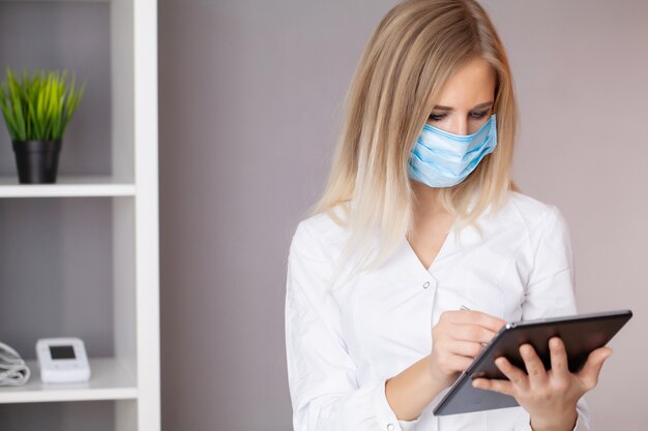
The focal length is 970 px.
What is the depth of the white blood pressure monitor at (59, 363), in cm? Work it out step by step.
Opposite edges: (37, 359), (88, 359)
True size ≈ 12.8 cm
Size in the image = 88 - 37 = 51 px
Distance from the camera = focal length * true size / size in the image = 970 * 12.8 / 51 = 243.5 cm
